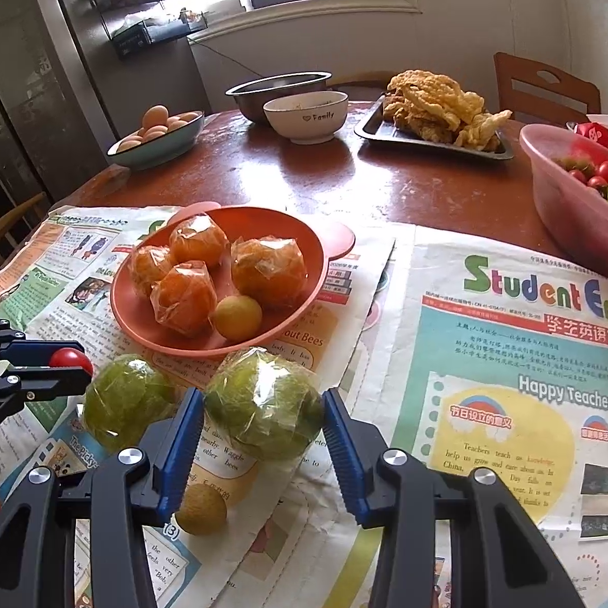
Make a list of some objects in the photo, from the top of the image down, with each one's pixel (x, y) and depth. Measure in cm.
1. brown egg: [158, 115]; 46.2 cm
2. white bowl: [312, 117]; 32.0 cm
3. metal tray: [373, 128]; 36.4 cm
4. fried food: [476, 135]; 25.9 cm
5. orange wrapped in plastic: [198, 237]; 20.7 cm
6. orange wrapped in plastic: [149, 264]; 19.9 cm
7. orange wrapped in plastic: [271, 270]; 16.5 cm
8. orange wrapped in plastic: [183, 302]; 17.4 cm
9. orange plastic bowl: [133, 312]; 20.6 cm
10. small brown round fruit: [202, 511]; 11.2 cm

